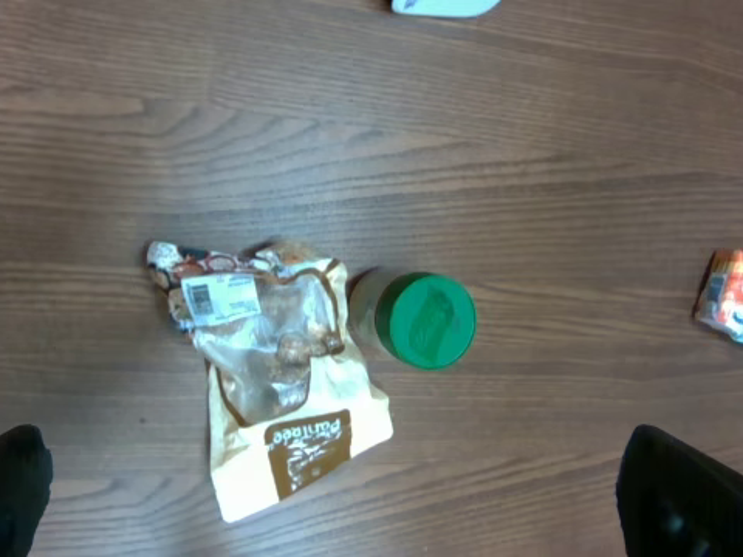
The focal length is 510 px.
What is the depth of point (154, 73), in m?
0.363
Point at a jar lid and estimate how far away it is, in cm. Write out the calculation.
Position in the image: (424, 308)
Edge pixels: (376, 321), (475, 321)
Span in pixels = 475 − 376 = 99 px
Physical span ≈ 6.9 cm
Depth = focal length × physical span / span in pixels = 510 × 6.9 / 99 = 35.5 cm
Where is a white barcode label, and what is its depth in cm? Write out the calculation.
Position in the image: (222, 296)
Edge pixels: (187, 303), (256, 292)
Span in pixels = √((256 − 187)² + (303 − 292)²) = 70 px
Physical span ≈ 4.8 cm
Depth = focal length × physical span / span in pixels = 510 × 4.8 / 70 = 35.0 cm
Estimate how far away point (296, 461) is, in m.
0.391
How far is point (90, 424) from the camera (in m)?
0.374
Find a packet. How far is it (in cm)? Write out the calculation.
Position in the image: (297, 409)
Edge pixels: (245, 255), (312, 482)
Span in pixels = √((312 − 245)² + (482 − 255)²) = 237 px
Physical span ≈ 18.9 cm
Depth = focal length × physical span / span in pixels = 510 × 18.9 / 237 = 40.7 cm
